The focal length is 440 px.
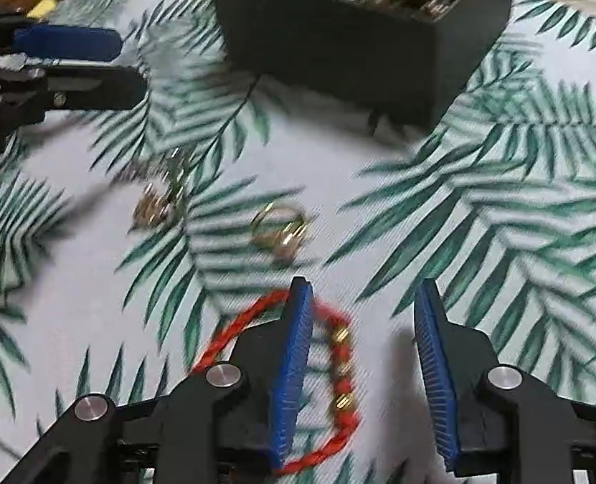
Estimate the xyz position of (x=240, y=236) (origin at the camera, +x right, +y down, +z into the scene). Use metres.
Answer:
(-0.022, -0.002, 0.169)

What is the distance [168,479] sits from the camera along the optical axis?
0.184 ft

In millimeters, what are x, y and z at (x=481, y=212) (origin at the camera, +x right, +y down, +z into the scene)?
(69, -10, 156)

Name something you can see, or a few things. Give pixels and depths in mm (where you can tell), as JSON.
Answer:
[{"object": "black box", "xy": [338, 52], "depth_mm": 179}, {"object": "red cord bracelet", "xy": [338, 368]}, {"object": "gold ring", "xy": [280, 231]}]

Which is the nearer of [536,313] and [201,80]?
[536,313]

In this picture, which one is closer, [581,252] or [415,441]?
[415,441]

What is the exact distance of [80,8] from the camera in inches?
13.66

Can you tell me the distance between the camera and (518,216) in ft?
0.50

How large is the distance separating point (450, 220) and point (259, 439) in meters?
0.12

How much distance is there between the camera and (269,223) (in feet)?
0.56

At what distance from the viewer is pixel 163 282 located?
0.16m

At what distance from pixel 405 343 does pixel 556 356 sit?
50 millimetres

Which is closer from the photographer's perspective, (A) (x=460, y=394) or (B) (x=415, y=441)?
(A) (x=460, y=394)

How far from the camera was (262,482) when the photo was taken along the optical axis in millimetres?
118

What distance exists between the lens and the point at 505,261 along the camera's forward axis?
143 millimetres

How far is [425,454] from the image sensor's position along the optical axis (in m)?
0.11

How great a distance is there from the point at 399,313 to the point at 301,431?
4.9 cm

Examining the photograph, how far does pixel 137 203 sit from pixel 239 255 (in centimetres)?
5.9
